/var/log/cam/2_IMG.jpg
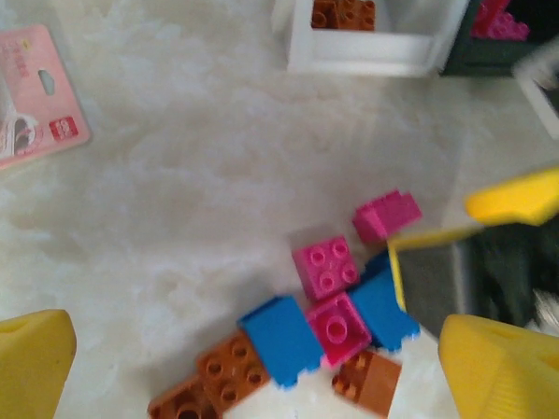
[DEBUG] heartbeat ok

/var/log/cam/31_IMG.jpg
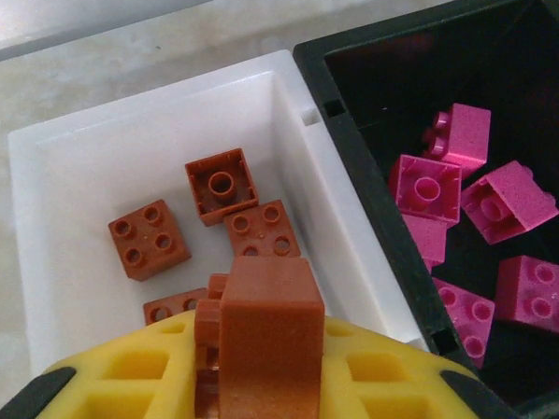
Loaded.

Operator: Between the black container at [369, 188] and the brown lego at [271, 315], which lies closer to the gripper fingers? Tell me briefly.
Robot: The brown lego.
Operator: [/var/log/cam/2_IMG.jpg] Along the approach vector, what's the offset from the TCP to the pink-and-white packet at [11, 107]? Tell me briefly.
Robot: Looks like 165 mm.
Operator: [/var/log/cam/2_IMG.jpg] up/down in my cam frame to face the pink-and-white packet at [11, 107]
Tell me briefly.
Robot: Up from the camera's view.
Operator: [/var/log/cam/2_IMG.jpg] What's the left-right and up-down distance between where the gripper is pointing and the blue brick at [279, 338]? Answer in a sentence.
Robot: Jog 13 mm to the right and 85 mm down.
